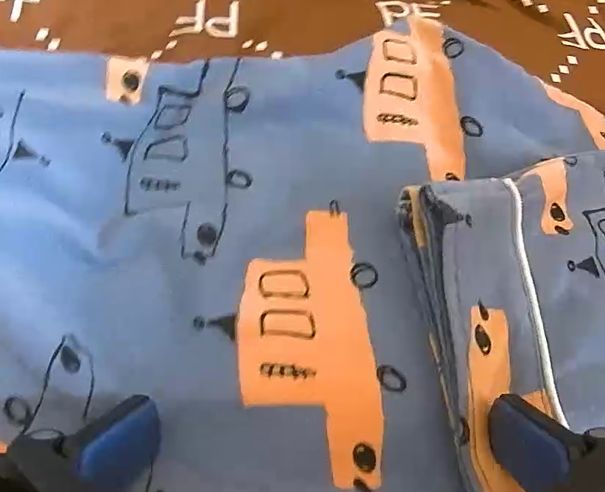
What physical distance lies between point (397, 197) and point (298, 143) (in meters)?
0.044

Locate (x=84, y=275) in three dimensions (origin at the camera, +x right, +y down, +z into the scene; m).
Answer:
(-0.072, 0.009, 0.172)

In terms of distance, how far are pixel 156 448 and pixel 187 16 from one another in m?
0.200

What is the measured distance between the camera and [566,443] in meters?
0.093

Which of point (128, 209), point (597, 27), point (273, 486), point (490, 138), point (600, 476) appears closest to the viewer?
point (600, 476)

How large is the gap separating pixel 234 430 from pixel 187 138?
0.371 feet

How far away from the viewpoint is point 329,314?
17.3cm

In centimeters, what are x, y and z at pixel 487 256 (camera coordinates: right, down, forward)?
(6.1, 0.3, 17.6)

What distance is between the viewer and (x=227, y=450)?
0.471 ft

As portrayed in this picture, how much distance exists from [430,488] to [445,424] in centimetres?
2.1

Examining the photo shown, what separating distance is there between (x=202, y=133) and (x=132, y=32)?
2.88 inches

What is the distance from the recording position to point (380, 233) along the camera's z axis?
195mm

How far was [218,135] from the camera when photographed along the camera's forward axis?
210 mm

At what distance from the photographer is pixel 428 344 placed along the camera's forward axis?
0.169m

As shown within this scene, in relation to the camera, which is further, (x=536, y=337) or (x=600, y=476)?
(x=536, y=337)

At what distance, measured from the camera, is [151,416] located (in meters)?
0.127

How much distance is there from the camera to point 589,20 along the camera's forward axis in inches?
10.45

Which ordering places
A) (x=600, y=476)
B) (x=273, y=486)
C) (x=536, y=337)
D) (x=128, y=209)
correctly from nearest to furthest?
(x=600, y=476) → (x=273, y=486) → (x=536, y=337) → (x=128, y=209)

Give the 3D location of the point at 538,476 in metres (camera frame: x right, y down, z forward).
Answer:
(0.051, 0.049, 0.103)

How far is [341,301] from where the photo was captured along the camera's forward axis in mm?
177

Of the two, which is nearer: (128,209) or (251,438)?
(251,438)

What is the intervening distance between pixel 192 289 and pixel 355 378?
60 mm

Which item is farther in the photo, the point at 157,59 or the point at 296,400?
the point at 157,59
